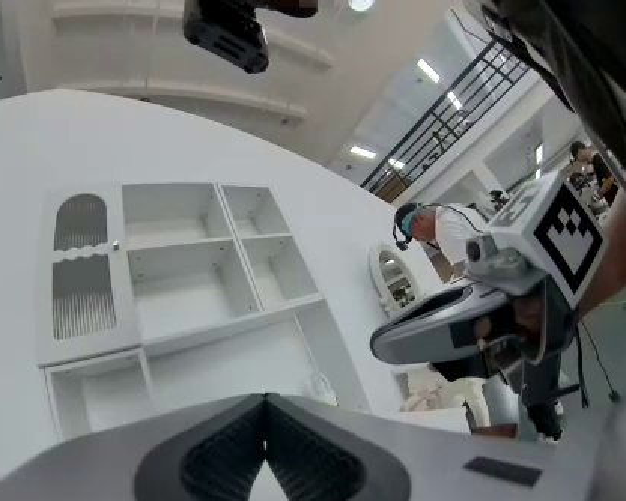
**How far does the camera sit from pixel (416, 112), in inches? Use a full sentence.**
Pixel (416, 112) sits 202.5 inches from the camera.

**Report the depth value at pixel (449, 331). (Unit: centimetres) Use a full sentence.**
From the viewpoint of this photo, pixel (449, 331) is 14.6 centimetres away.

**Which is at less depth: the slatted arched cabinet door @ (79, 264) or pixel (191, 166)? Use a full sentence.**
In this photo, of the slatted arched cabinet door @ (79, 264) and pixel (191, 166), the one closer to the camera is the slatted arched cabinet door @ (79, 264).

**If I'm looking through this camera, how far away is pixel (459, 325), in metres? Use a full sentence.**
The depth of pixel (459, 325) is 0.142 metres.

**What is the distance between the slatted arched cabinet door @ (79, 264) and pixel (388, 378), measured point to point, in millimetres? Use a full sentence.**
As the crow flies, the slatted arched cabinet door @ (79, 264) to pixel (388, 378) is 1567 millimetres.

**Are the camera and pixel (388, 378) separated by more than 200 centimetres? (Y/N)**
N

